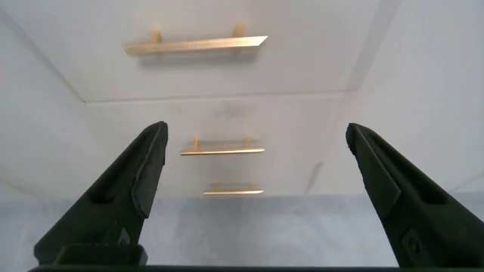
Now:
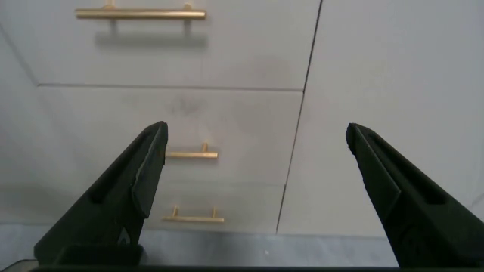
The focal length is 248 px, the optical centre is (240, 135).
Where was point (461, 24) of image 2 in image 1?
[473, 42]
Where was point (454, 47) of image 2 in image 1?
[464, 59]
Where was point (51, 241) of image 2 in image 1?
on the gripper
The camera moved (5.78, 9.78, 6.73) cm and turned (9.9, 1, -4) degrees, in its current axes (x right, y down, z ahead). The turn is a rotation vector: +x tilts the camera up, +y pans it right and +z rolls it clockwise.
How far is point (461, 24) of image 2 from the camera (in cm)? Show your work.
Same point in image 1: (473, 42)
Lens distortion: small
With the camera's turn undone = (473, 42) rotated by (-9.9, -1, 4) degrees = (460, 104)
Shift in y = 104 - 24 = 80 px
Pixels from centre = 104 - 135 = -31 px
Depth = (focal length · move down - pixels from centre · move ahead) / shift = (248 · 9.78 - (-31) · 6.73) / 80 = (2425.44 - (-208.63)) / 80 = 2634.07 / 80 = 32.9 cm
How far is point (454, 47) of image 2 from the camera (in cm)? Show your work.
Same point in image 1: (464, 59)
Lens distortion: small
With the camera's turn undone = (464, 59) rotated by (-9.9, -1, 4) degrees = (453, 119)
Shift in y = 119 - 47 = 72 px
Pixels from centre = 119 - 135 = -16 px
Depth = (focal length · move down - pixels from centre · move ahead) / shift = (248 · 9.78 - (-16) · 6.73) / 72 = (2425.44 - (-107.68)) / 72 = 2533.12 / 72 = 35.2 cm
